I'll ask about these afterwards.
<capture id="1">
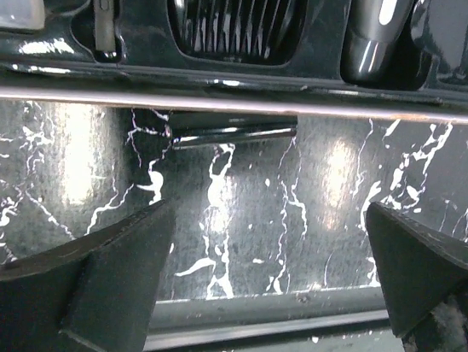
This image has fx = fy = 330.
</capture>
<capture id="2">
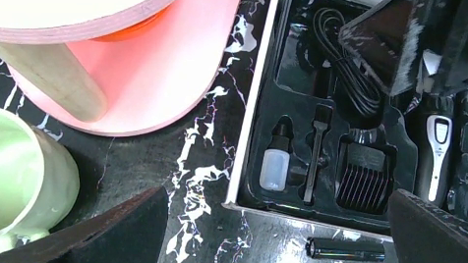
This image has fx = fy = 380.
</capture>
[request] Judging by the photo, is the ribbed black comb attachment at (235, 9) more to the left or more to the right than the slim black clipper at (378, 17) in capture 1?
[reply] Left.
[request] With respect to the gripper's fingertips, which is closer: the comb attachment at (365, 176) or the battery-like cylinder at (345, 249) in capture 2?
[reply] The comb attachment.
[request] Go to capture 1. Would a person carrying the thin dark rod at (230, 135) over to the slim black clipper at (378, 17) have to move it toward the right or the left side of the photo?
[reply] Right.
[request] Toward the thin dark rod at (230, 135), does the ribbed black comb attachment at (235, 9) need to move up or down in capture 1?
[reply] Down.
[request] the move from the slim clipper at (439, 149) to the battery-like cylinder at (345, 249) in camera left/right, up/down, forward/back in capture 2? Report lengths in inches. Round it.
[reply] 3 inches left / 4 inches down / 0 inches forward.
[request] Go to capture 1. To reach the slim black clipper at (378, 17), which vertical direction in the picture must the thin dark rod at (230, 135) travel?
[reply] Up.
